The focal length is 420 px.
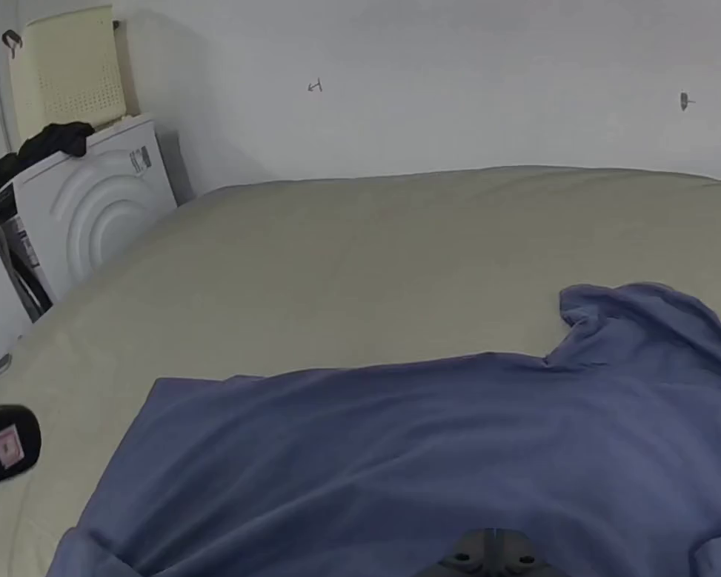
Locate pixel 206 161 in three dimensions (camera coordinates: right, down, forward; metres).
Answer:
(-0.578, -0.460, 1.475)

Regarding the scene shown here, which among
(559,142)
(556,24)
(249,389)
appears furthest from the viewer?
(559,142)

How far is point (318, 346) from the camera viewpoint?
453 mm

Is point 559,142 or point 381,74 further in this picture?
point 381,74

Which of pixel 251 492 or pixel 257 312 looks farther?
pixel 257 312

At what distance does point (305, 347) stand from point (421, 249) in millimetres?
241

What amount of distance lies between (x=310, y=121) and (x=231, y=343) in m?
0.910

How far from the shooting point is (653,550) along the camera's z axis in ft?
0.552

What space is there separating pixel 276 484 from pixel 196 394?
174 millimetres

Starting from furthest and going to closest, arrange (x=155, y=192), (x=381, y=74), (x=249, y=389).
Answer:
(x=155, y=192)
(x=381, y=74)
(x=249, y=389)

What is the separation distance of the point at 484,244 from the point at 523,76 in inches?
23.79

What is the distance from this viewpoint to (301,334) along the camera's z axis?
481 millimetres

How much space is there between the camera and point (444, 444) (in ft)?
0.918

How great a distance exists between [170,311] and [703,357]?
70.6 centimetres

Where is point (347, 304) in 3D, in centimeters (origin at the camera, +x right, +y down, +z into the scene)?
(-1.6, 1.8, 51.7)

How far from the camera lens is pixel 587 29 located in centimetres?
78.3

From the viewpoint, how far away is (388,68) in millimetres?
1050

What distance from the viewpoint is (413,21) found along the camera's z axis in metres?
0.959

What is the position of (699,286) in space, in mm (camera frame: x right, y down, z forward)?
(383, -15, 373)

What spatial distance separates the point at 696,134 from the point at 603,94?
0.255 m

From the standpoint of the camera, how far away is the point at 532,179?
0.833m

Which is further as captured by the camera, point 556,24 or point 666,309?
point 556,24

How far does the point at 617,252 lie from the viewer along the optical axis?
18.87 inches
